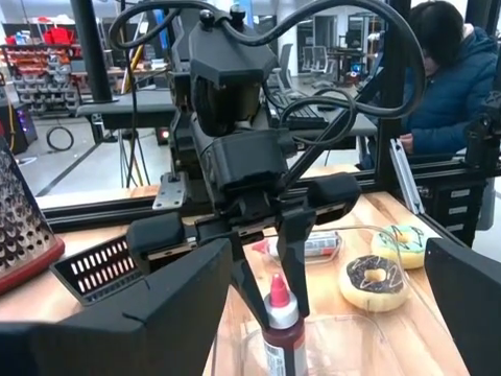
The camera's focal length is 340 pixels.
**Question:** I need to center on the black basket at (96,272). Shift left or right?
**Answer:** left

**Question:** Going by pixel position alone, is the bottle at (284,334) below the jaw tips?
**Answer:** yes

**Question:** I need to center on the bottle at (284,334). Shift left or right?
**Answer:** left

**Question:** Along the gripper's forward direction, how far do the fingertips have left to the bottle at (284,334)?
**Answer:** 0.104 m

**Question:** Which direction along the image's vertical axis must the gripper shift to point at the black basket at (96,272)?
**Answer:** down

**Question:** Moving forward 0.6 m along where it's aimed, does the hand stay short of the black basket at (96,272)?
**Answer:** no

